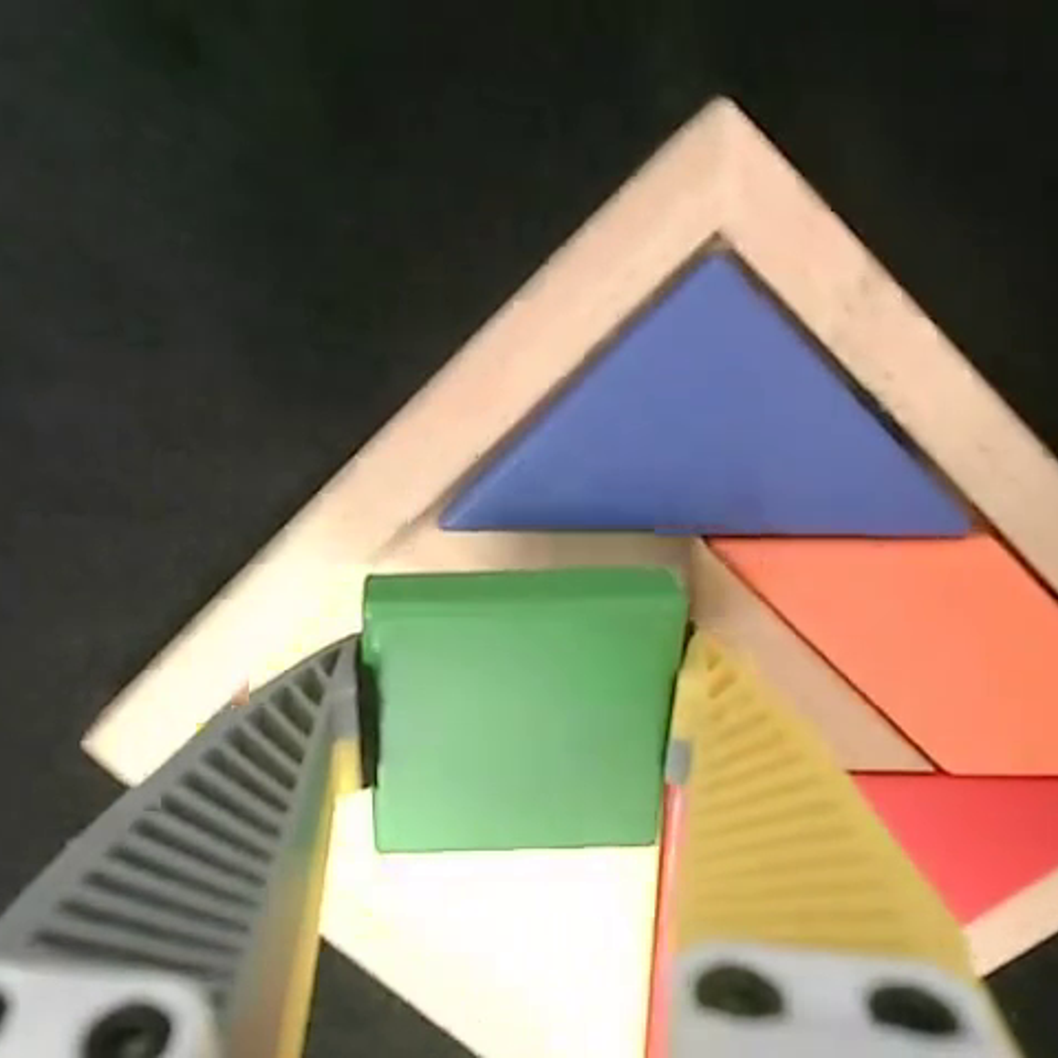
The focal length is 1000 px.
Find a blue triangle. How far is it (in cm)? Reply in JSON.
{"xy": [715, 424], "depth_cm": 11.9}
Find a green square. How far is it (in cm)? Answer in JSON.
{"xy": [525, 684], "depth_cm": 11.5}
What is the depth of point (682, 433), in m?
0.12
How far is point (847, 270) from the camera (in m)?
0.12
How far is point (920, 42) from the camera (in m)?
0.11
